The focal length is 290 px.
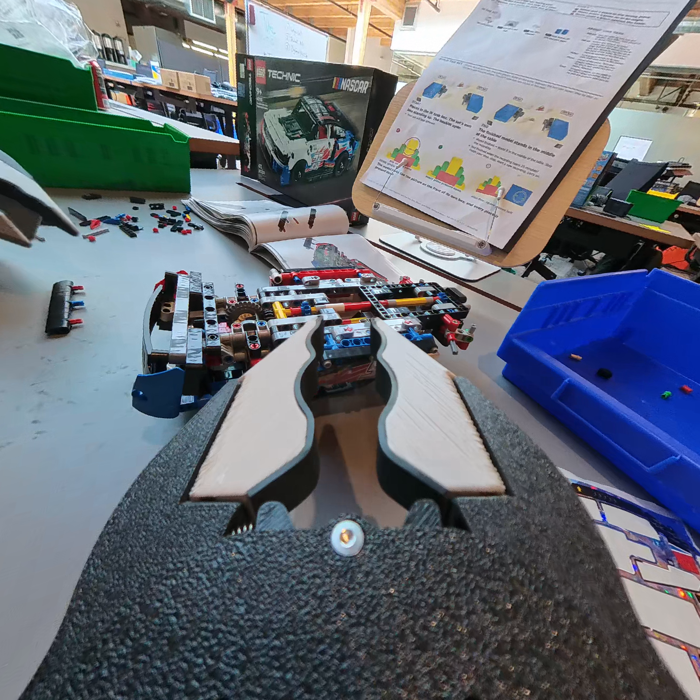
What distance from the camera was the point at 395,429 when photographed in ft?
0.255

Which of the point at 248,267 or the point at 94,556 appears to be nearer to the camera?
the point at 94,556

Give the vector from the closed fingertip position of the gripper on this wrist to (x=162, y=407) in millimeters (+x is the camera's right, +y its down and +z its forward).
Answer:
(-106, 46, 13)

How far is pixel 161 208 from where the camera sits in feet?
1.729

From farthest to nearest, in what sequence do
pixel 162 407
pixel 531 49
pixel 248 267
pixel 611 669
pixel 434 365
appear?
pixel 531 49, pixel 248 267, pixel 162 407, pixel 434 365, pixel 611 669

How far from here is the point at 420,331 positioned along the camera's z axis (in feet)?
0.803

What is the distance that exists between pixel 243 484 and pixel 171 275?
0.208 m

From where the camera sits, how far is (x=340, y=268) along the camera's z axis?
0.935 feet

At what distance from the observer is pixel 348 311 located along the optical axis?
24.4 cm

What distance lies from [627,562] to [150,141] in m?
0.831

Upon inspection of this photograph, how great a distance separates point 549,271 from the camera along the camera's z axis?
2.457m

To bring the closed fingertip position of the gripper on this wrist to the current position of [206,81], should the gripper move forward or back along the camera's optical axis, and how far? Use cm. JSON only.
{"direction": "forward", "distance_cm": 247.4}

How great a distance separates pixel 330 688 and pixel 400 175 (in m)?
0.590

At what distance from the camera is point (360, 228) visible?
2.198 ft

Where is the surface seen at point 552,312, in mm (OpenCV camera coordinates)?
(206, -38, 298)

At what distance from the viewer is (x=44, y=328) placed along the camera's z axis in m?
0.252

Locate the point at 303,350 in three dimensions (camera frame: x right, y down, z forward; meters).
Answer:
(-0.017, 0.000, 0.109)

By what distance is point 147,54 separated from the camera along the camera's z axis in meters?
4.279

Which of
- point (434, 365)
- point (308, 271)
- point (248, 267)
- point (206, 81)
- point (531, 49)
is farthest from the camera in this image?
point (206, 81)

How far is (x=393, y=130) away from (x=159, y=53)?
5716 mm

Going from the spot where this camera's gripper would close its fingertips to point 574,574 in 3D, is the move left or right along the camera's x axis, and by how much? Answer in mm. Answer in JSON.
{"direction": "right", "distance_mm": 39}

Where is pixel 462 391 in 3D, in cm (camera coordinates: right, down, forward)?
(3.5, 1.3, 9.1)

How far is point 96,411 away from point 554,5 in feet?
2.663

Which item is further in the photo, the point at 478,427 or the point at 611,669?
the point at 478,427

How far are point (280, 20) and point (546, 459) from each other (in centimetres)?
388.1

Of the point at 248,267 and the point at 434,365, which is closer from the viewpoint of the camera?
the point at 434,365

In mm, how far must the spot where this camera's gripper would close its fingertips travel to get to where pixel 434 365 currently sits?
62
